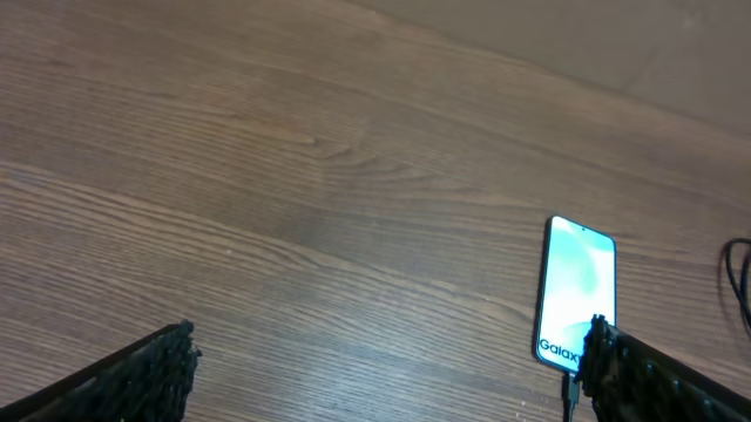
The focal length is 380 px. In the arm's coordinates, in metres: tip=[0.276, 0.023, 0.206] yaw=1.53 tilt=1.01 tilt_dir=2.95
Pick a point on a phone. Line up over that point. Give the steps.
Phone: at (577, 283)
Going straight down, the gripper lands at: (306, 405)
Offset right in the image ≈ 0.250 m
Offset up in the image ≈ 0.111 m
Image right, in the arm's axes = (cos(yaw), sin(yaw)) = (cos(1.53), sin(1.53)) = (0.041, 0.999)
Image up, in the arm's axes = (-sin(yaw), cos(yaw)) = (-0.999, 0.041)
Move = offset right × image right + offset up × image up = 0.250 × (0.041, 0.999) + 0.111 × (-0.999, 0.041) = (-0.101, 0.254) m
Target = tip + move = (0.276, 0.023) + (-0.101, 0.254) = (0.175, 0.277) m
Length of the move = √((-0.101)² + 0.254²) = 0.273 m
Lined up to begin with (within 0.02 m)? 0.273 ≥ 0.02, so no
